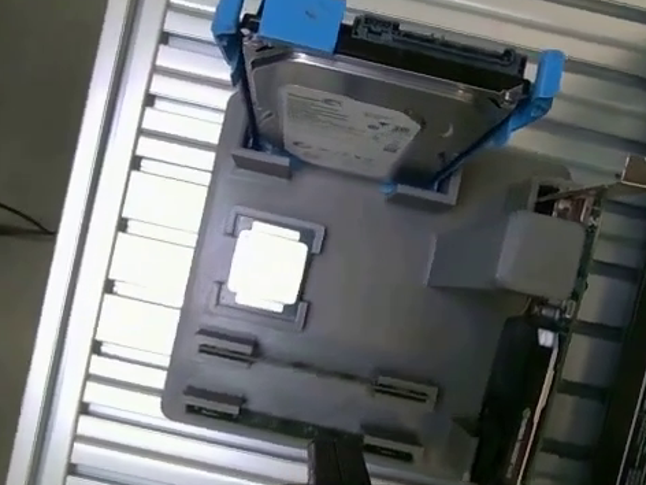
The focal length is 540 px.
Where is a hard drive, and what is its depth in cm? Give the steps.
Location: (377, 114)
Endpoints: (246, 68), (493, 127)
Span in the image = sqrt((493 - 246)^2 + (127 - 68)^2) = 254 px
Actual span: about 9.8 cm
Distance from the camera = focal length * actual span / span in the image = 540 * 9.8 / 254 = 20.8 cm
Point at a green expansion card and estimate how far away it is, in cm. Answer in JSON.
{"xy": [526, 392], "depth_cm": 26.3}
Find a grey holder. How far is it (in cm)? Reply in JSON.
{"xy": [403, 326], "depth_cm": 33.2}
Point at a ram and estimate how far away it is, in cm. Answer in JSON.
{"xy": [274, 421], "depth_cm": 33.2}
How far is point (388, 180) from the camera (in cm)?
31.5
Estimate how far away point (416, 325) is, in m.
0.332
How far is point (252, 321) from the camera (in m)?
0.329
